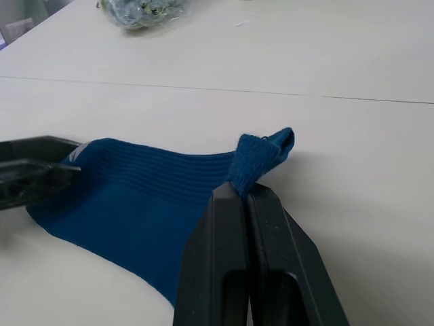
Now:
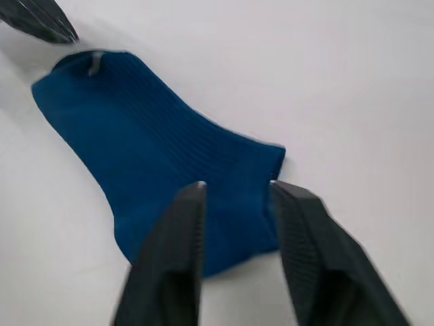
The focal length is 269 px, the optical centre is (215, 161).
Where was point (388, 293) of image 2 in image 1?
on the gripper
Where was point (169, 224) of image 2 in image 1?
on the gripper
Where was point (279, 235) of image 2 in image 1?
on the gripper
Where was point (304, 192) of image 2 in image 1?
on the gripper
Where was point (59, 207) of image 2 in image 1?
out of view
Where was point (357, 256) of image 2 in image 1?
on the gripper
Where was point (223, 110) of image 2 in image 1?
out of view
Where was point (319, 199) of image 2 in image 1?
on the gripper
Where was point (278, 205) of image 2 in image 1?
on the gripper
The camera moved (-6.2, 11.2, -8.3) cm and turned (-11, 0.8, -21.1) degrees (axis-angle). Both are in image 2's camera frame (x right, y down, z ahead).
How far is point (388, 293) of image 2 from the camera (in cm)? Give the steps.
Match in image 1: it moves with the camera, so can't triangulate
Depth by eye ≈ 5.8 cm
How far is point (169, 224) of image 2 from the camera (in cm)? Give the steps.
Match in image 1: it moves with the camera, so can't triangulate
Depth by eye ≈ 6.9 cm
